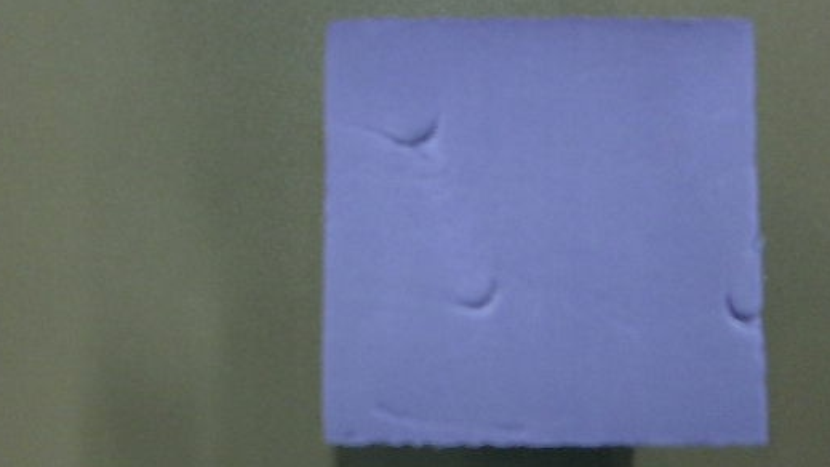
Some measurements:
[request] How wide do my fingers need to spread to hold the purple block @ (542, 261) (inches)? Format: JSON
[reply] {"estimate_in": 2.3}
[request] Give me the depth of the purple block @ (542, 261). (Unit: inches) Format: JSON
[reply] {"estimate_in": 4.0}
